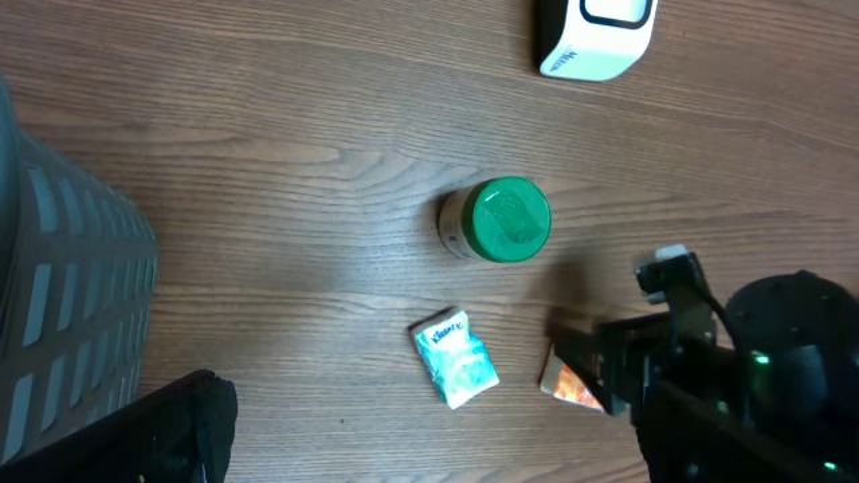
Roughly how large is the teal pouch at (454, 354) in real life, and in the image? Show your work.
Actual span ≈ 7.7 cm
Edge pixels: (435, 316), (474, 395)
Span in pixels = √((474 - 435)² + (395 - 316)²) = 88 px
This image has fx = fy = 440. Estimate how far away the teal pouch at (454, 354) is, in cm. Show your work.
Depth = focal length · actual span / span in pixels = 440 · 7.7 / 88 = 38.5 cm
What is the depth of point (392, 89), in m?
0.388
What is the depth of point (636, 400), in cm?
32.9
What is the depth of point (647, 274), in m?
0.333
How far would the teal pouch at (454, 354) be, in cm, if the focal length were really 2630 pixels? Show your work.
Depth = focal length · actual span / span in pixels = 2630 · 7.7 / 88 = 230.1 cm
